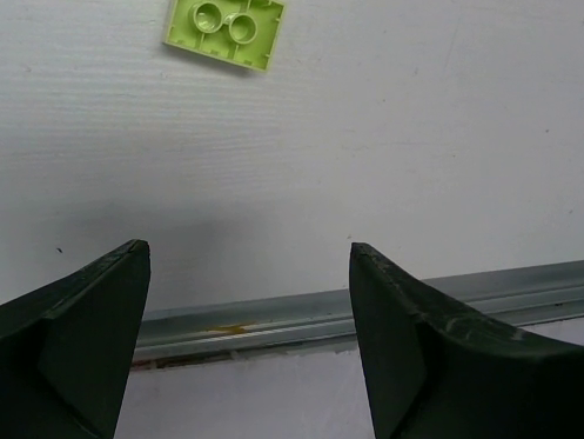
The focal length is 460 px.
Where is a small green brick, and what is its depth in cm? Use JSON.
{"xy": [223, 21], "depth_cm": 20.1}
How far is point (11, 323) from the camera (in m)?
0.083
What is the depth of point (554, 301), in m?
0.352
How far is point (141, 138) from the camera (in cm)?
22.8
